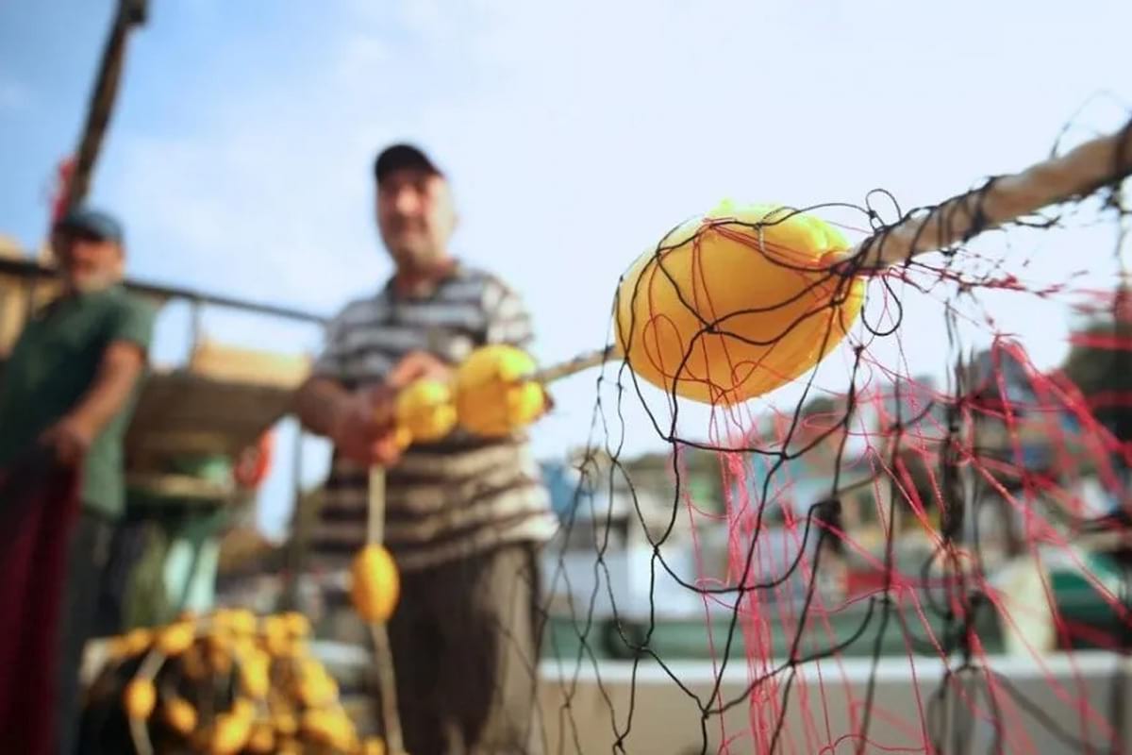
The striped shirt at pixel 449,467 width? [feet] 2.1 ft
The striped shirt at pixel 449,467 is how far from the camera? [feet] 9.1 ft
